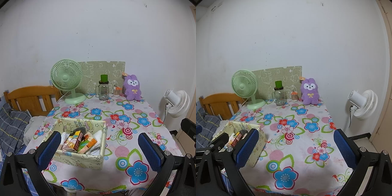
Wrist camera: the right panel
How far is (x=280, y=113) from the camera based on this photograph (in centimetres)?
61.3

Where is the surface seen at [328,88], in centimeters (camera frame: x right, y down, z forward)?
(30.8, -8.7, 79.5)

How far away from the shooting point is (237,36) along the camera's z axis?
0.622m

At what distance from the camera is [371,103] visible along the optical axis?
525 mm

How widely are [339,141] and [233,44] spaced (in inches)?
40.60

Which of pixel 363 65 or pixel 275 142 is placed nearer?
pixel 275 142

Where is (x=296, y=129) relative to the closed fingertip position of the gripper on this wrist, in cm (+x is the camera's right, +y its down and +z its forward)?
(0.7, 11.6, 32.6)

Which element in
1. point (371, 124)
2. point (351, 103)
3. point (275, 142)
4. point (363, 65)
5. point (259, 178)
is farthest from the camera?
point (371, 124)

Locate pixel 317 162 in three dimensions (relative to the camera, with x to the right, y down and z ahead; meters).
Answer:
(0.083, 0.230, 0.271)

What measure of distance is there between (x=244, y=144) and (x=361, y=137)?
60.72 inches

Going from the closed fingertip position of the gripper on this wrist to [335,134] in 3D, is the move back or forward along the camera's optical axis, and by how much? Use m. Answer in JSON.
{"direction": "back", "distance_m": 0.027}

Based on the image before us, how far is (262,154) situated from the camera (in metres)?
0.313

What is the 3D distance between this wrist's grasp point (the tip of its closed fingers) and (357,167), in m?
0.096

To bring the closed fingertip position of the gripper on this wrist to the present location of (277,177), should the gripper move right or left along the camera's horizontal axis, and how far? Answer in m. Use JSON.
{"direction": "left", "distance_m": 0.062}

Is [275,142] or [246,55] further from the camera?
[246,55]

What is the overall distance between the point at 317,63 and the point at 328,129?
1.768 ft

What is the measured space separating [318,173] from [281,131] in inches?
10.85

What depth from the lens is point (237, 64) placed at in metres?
0.735

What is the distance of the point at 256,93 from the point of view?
84.6 centimetres

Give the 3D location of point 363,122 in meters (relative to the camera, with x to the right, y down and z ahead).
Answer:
(0.923, 0.314, 0.940)

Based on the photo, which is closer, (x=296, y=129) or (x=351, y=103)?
(x=296, y=129)

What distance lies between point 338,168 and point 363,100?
2.020 feet

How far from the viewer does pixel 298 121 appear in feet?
1.681

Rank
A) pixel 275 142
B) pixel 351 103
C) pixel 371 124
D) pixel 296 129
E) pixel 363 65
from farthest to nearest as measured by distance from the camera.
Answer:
1. pixel 371 124
2. pixel 351 103
3. pixel 363 65
4. pixel 296 129
5. pixel 275 142

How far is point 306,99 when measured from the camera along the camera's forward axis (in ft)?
2.259

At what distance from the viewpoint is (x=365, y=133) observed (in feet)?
3.341

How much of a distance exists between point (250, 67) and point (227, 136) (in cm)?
78.1
